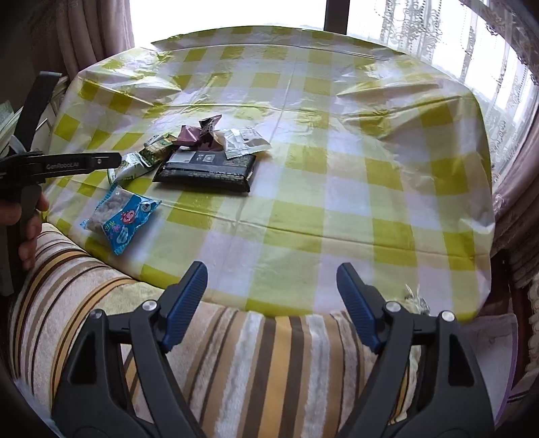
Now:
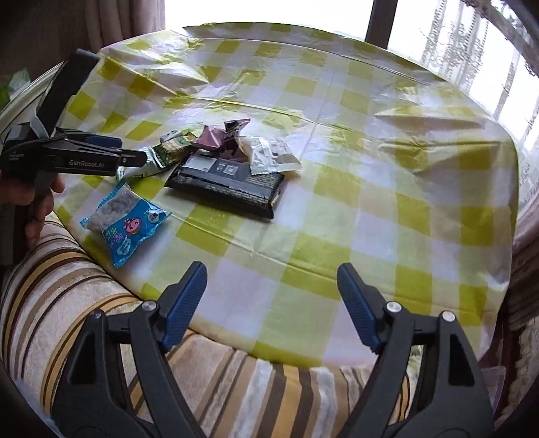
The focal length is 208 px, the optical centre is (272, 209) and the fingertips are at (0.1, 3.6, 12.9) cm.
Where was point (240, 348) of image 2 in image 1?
[231, 305]
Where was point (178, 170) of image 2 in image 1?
[163, 166]
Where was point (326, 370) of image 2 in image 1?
[316, 315]
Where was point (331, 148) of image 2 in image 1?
[298, 129]
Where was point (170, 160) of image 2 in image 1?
[155, 160]
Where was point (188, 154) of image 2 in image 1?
[171, 152]
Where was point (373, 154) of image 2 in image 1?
[338, 128]
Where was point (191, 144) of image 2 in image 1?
[172, 143]
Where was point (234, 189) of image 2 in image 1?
[213, 172]
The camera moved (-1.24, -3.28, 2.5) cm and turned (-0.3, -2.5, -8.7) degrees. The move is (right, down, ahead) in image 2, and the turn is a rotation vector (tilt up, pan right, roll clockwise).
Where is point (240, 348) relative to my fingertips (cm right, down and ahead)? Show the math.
In image 1: (231, 305)
Lens distortion: too large to triangulate
Depth ≈ 13.6 cm
Right of the camera ≈ -2.5 cm
Down from the camera ≈ 11.0 cm
Offset = (right, down, depth) − fingertips = (-2.5, 11.0, 13.6) − (0.1, 3.6, 12.9) = (-2.6, 7.4, 0.7) cm
Is that point where the fingertips would close? no
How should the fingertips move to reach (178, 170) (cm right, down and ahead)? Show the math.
In image 1: (163, 166)
Lens distortion: too large to triangulate
Depth ≈ 22.4 cm
Right of the camera ≈ -11.1 cm
Down from the camera ≈ -4.7 cm
Offset = (right, down, depth) − fingertips = (-11.1, -4.7, 22.4) − (0.1, 3.6, 12.9) = (-11.2, -8.3, 9.5) cm
Is that point where the fingertips would close? no
